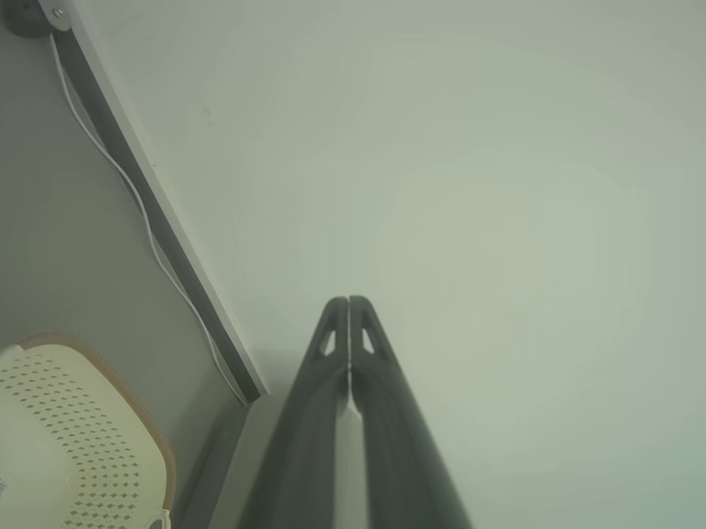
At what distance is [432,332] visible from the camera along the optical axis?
2.618 ft

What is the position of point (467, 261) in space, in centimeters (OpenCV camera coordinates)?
(22.6, -0.5, 70.4)

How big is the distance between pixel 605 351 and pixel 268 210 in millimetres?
779

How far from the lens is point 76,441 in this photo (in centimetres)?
44.9

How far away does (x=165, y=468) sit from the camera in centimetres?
45.9

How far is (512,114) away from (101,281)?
0.72 meters

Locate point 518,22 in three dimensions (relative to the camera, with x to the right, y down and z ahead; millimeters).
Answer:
(235, -345, 508)

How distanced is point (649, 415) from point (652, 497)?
15.59 inches

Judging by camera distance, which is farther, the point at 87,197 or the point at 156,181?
the point at 156,181

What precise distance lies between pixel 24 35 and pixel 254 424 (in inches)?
30.10

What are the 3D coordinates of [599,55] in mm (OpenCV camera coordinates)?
(360, -306, 515)

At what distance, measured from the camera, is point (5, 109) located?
0.48 m

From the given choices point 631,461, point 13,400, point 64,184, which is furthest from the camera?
point 631,461

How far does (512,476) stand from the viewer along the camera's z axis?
102.9cm

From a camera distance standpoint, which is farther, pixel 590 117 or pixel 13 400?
pixel 590 117

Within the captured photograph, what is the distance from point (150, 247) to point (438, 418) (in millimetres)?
807

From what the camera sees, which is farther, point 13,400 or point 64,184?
point 64,184

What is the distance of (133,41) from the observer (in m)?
0.57

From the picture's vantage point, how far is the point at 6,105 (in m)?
0.48

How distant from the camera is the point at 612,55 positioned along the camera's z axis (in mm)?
513

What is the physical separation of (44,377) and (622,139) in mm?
870

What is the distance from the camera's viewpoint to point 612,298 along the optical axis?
0.70 meters

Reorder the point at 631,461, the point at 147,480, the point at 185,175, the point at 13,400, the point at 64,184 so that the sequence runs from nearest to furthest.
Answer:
the point at 13,400 → the point at 147,480 → the point at 64,184 → the point at 185,175 → the point at 631,461
